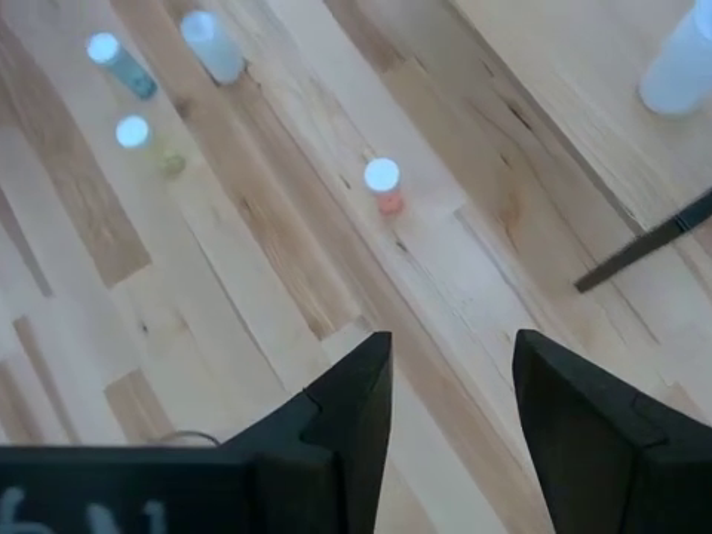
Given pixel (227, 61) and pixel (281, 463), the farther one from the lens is pixel (227, 61).
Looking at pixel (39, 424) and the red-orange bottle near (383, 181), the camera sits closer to the red-orange bottle near (383, 181).
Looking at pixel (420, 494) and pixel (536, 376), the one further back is pixel (420, 494).
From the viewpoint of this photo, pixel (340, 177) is 44 centimetres away.
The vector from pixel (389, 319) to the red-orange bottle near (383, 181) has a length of 11 centimetres.
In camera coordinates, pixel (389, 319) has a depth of 40 centimetres.
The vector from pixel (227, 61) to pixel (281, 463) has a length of 47 centimetres.
